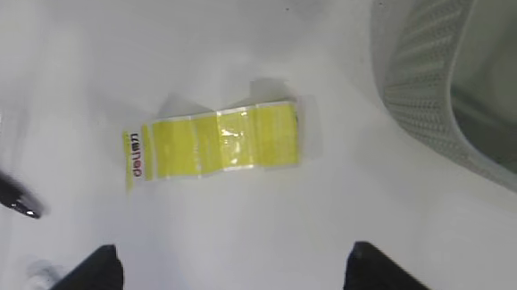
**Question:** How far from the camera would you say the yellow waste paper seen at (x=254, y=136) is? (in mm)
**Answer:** around 260 millimetres

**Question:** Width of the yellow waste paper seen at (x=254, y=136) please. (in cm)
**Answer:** around 4 centimetres

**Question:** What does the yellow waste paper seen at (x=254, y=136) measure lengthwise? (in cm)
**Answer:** around 10 centimetres

